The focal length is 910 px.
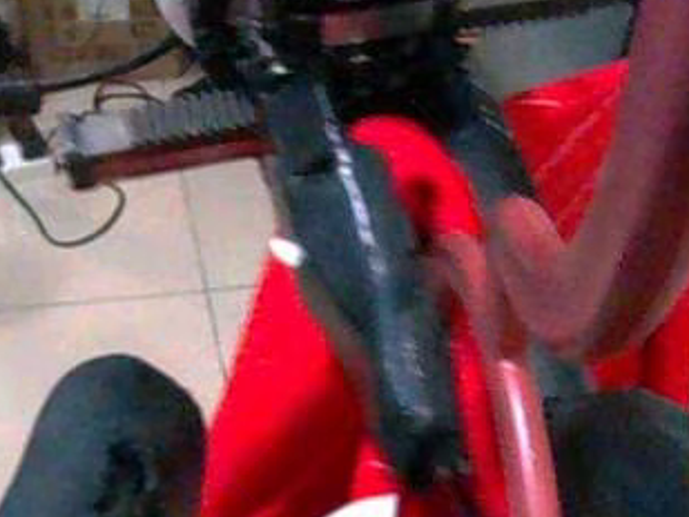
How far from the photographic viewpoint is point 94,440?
0.077 meters

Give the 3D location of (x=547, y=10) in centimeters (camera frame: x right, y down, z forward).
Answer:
(3.5, -4.3, 16.0)

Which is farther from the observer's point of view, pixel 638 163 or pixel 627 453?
pixel 627 453

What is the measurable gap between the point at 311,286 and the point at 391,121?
1.23 inches

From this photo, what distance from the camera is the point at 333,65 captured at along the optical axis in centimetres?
14.8

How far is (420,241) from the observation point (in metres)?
0.127

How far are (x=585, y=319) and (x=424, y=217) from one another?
0.067m

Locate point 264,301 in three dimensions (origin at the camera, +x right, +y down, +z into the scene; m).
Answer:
(-0.015, 0.008, 0.160)

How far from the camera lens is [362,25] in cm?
14.5

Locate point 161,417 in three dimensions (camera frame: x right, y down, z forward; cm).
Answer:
(-1.8, 1.5, 8.5)

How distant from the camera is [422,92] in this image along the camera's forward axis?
15.9 cm

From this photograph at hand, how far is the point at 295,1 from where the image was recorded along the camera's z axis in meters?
0.137

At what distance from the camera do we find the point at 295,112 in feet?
0.472

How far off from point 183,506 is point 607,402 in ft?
0.133

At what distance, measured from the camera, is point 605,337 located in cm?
6.3

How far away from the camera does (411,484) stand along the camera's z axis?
0.109 meters

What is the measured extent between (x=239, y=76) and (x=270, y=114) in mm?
14

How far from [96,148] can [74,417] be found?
7.8cm
